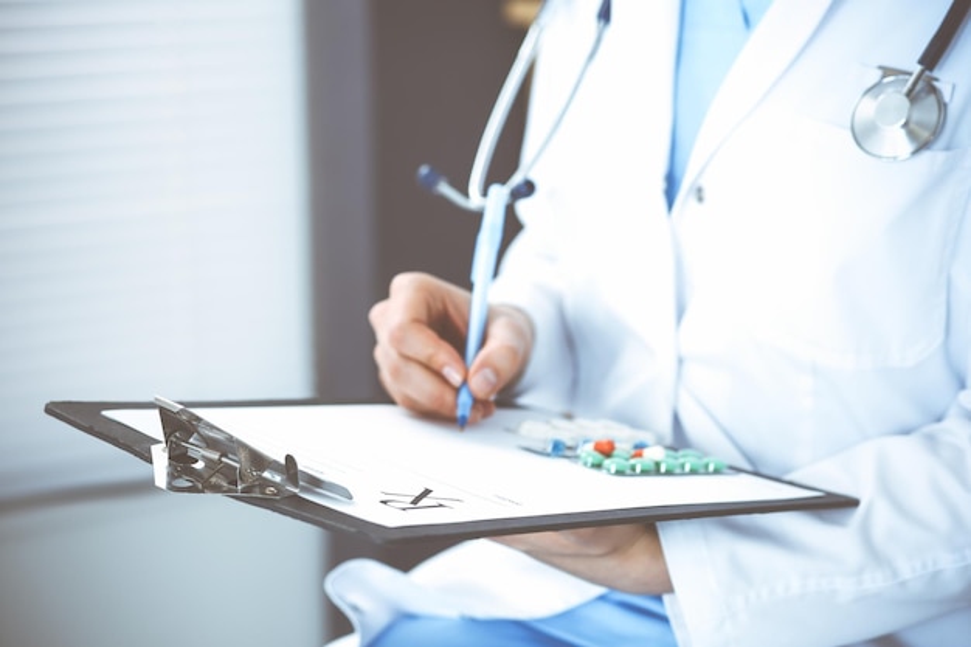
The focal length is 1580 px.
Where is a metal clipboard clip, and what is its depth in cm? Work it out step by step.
Location: (225, 463)
Edge pixels: (154, 446), (351, 500)
Size in the image = √((351 - 154)² + (500 - 446)²) = 204 px
Actual size ≈ 8.4 cm
Depth = focal length · actual size / size in the image = 1580 · 8.4 / 204 = 65.1 cm
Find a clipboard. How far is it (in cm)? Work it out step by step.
Location: (436, 469)
Edge pixels: (45, 407), (852, 506)
Size in the image = √((852 - 45)² + (506 - 407)²) = 813 px
Actual size ≈ 36.4 cm
Depth = focal length · actual size / size in the image = 1580 · 36.4 / 813 = 70.7 cm
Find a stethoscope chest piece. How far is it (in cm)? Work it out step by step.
Location: (898, 115)
Edge pixels: (856, 143), (937, 89)
Size in the image = √((937 - 856)² + (143 - 89)²) = 97 px
Actual size ≈ 4.8 cm
Depth = focal length · actual size / size in the image = 1580 · 4.8 / 97 = 78.2 cm
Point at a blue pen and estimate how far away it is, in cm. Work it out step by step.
Location: (481, 287)
Edge pixels: (459, 427), (497, 185)
Size in the image = √((497 - 459)² + (427 - 185)²) = 245 px
Actual size ≈ 13.1 cm
Depth = focal length · actual size / size in the image = 1580 · 13.1 / 245 = 84.5 cm
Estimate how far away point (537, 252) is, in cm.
104.1
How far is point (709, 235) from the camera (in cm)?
85.8
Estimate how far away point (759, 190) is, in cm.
83.4
